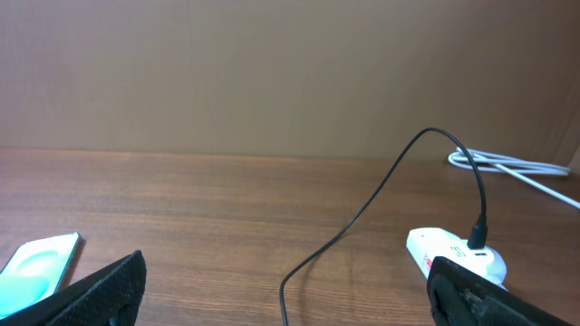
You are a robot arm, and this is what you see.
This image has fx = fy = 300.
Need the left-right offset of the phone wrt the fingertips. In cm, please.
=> Left by 28.7 cm.
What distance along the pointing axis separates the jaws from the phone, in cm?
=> About 17.5 cm.
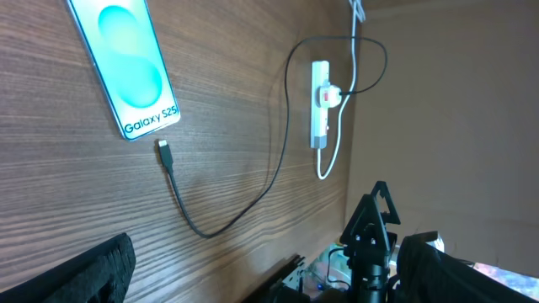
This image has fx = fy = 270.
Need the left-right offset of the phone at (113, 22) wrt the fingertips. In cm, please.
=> Left by 14.0 cm.
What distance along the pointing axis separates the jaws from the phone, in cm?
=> About 19.9 cm.
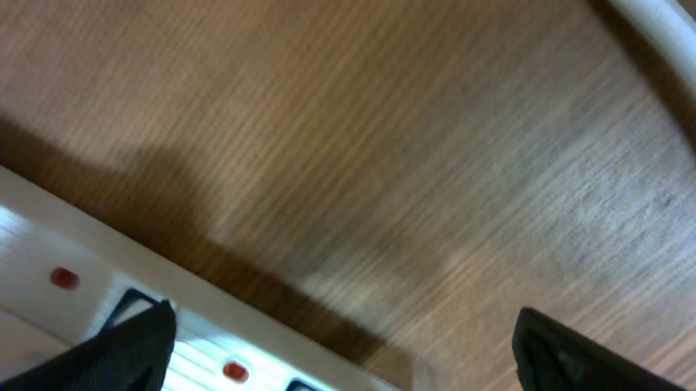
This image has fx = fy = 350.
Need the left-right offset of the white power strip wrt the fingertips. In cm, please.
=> Left by 8.2 cm.
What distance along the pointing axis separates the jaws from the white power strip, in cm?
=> About 1.2 cm.
